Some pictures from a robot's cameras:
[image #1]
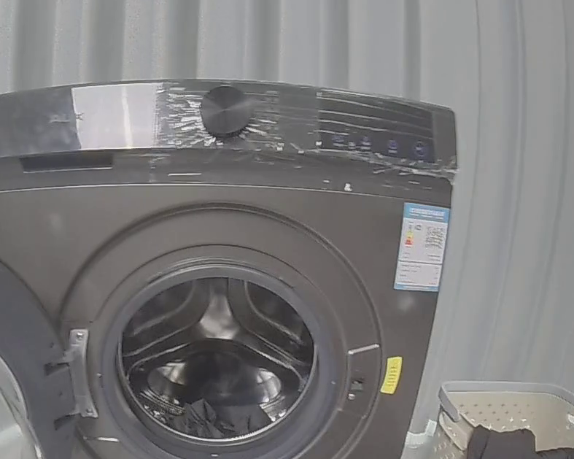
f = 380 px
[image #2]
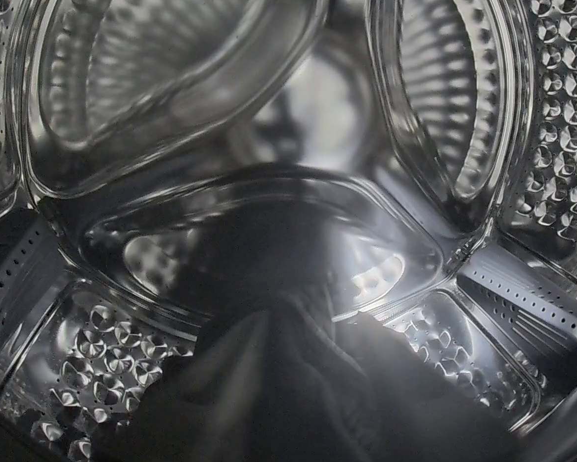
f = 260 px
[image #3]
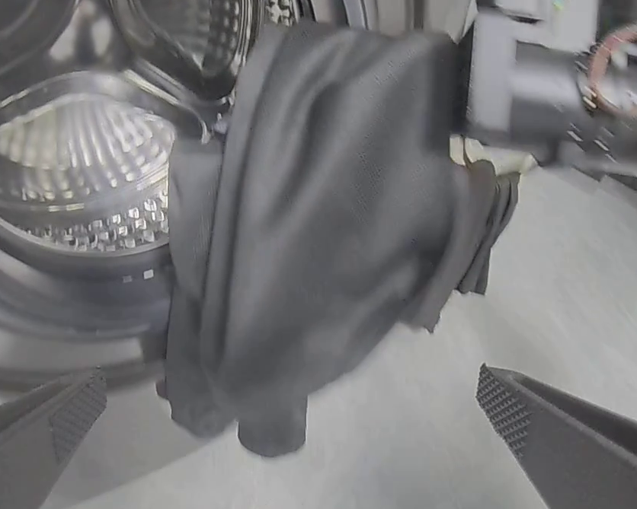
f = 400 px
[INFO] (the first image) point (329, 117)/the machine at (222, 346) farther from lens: machine at (222, 346)
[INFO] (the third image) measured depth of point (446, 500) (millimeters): 568
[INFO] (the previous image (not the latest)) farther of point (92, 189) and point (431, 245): point (431, 245)
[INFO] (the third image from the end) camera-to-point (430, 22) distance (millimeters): 1138
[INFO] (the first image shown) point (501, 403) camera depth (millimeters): 835
